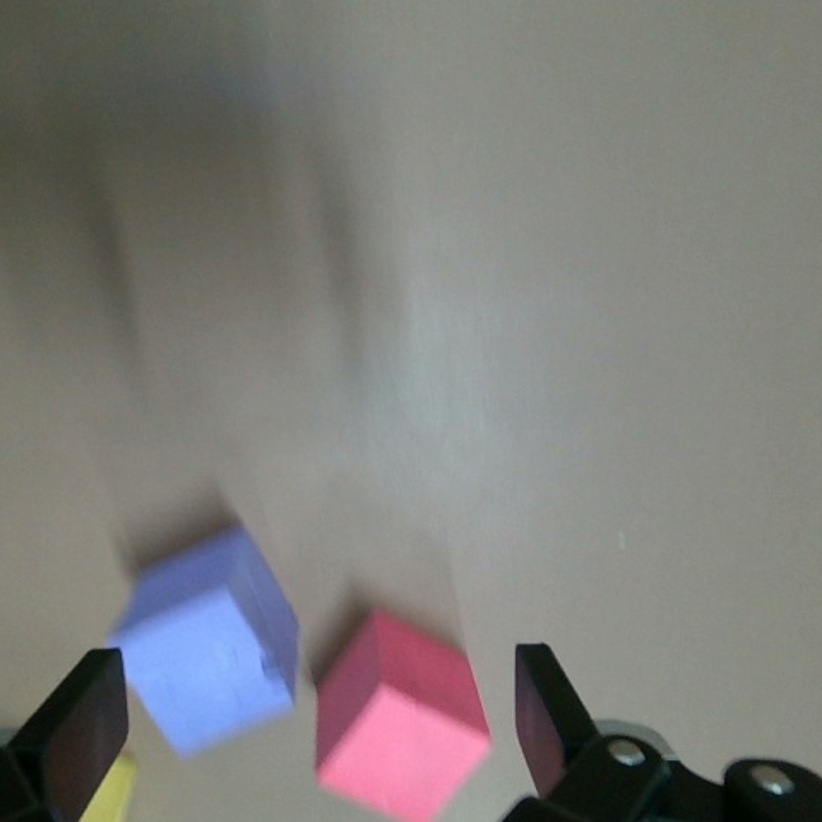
Query: Looking at the image, does the purple block near (x=208, y=634) sit to the right of the end effector? Reply YES or NO.
Result: NO
Query: Looking at the image, does the red-pink foam cube near (x=401, y=723) sit to the right of the end effector? Reply YES or NO.
Result: YES
Query: How much do I need to move up or down, in my own frame, to center the gripper on the red-pink foam cube near (x=401, y=723)?
Result: down by 9.3 cm
